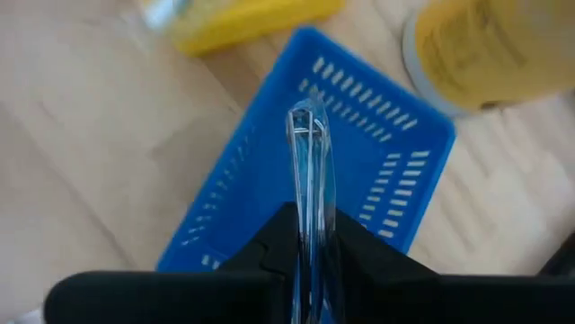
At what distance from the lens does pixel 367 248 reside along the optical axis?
7.1 cm

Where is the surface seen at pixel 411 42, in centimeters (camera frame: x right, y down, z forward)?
(9.7, -9.3, 22.4)

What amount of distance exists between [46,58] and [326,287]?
21.3 cm

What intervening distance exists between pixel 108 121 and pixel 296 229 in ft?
0.530

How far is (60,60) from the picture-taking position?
18.3 centimetres

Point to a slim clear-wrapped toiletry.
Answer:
(310, 153)

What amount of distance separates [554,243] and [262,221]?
259mm

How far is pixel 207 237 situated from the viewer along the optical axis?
0.186m

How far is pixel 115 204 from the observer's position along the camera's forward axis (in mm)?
182

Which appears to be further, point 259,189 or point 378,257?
point 259,189

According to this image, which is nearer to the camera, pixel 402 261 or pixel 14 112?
pixel 402 261

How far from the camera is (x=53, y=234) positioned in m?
0.173

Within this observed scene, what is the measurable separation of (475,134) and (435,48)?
0.091 metres

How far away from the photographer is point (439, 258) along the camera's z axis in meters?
0.227

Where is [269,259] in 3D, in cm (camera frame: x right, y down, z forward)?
(-0.4, 2.1, 6.4)

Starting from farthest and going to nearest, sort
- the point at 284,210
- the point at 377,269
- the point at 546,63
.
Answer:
the point at 546,63
the point at 284,210
the point at 377,269

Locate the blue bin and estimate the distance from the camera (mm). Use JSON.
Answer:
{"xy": [270, 193], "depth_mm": 200}

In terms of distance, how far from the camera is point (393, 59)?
0.773 feet

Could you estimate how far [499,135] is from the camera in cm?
25.2
